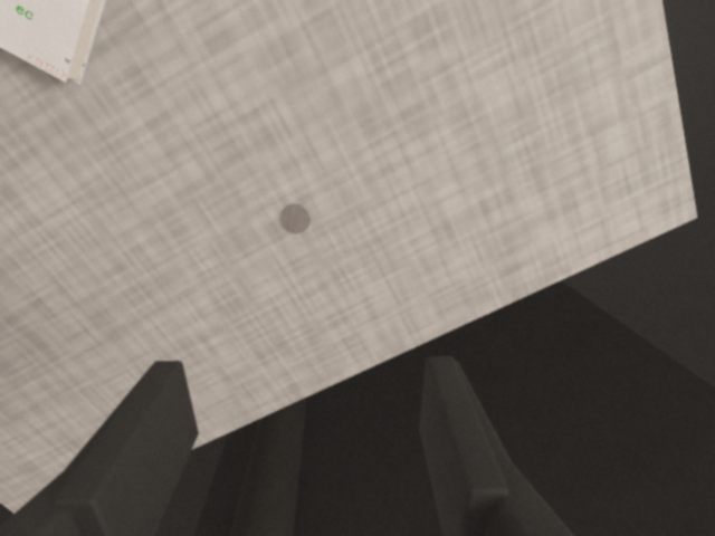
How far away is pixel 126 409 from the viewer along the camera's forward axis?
0.241 ft

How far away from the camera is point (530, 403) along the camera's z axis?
46.0 centimetres

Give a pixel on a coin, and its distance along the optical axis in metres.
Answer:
(295, 218), 0.262 metres

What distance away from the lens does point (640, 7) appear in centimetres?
23.0

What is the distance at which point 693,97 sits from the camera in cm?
107.6

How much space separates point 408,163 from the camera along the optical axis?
10.05 inches

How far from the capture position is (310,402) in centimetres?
67.0

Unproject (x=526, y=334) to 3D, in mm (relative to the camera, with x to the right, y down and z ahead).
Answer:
(252, 99, 563)

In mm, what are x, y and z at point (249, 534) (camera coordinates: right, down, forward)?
(-126, 312, 442)

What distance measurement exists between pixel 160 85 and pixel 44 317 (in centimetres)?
19.3

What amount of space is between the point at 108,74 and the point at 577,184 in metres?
0.31

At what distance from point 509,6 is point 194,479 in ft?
5.78

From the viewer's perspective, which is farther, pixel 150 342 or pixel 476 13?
pixel 150 342

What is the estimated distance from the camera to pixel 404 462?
47.2 centimetres

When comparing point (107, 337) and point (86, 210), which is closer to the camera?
point (86, 210)

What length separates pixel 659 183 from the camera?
0.887 ft

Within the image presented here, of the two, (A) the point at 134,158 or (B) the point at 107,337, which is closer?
(A) the point at 134,158

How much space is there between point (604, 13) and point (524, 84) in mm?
59
